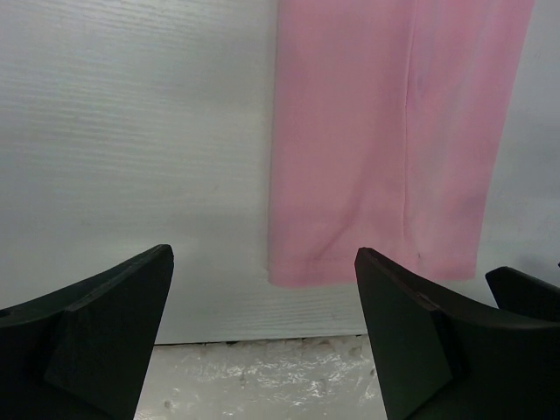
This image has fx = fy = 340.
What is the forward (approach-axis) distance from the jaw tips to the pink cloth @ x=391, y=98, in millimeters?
approx. 113 millimetres
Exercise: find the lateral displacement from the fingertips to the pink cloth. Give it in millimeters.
78 millimetres to the right
